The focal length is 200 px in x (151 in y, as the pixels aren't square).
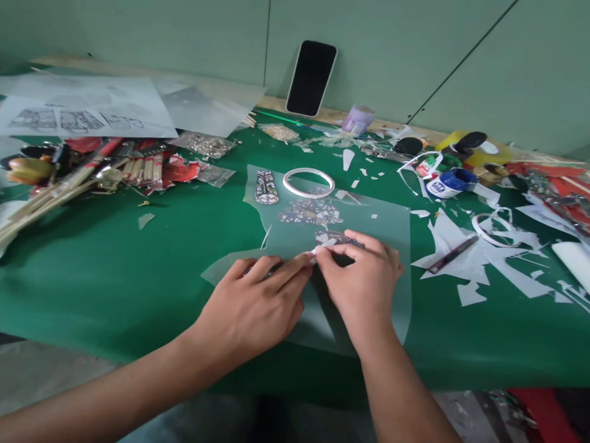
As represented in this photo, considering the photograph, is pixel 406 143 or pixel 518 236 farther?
pixel 406 143

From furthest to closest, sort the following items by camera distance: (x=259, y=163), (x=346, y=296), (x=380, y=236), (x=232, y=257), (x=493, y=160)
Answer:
(x=493, y=160) → (x=259, y=163) → (x=380, y=236) → (x=232, y=257) → (x=346, y=296)

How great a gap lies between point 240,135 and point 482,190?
0.492 meters

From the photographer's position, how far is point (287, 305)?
17.8 cm

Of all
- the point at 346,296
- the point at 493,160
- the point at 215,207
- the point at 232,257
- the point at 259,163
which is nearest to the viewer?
the point at 346,296

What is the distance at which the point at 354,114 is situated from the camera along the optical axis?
436 millimetres

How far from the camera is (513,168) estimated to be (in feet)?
1.711

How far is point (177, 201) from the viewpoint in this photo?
0.883ft

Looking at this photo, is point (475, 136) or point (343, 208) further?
point (475, 136)

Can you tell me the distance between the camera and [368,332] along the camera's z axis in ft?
0.589

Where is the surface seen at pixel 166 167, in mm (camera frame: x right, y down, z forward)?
(-197, -110, 297)

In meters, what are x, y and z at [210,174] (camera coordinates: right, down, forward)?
(-0.130, -0.095, 0.303)

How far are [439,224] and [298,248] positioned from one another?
0.260 meters

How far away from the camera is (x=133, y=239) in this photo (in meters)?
0.228

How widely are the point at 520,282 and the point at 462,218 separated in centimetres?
14.6

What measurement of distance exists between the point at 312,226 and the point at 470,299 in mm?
244

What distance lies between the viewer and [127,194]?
10.31 inches

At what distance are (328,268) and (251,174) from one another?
0.233m

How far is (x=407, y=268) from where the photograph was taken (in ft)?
0.924

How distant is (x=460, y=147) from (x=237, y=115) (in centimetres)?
45.8

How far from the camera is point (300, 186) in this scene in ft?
1.086

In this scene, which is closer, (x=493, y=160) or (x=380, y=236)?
(x=380, y=236)

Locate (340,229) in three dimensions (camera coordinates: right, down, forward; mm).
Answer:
(66, 15, 299)
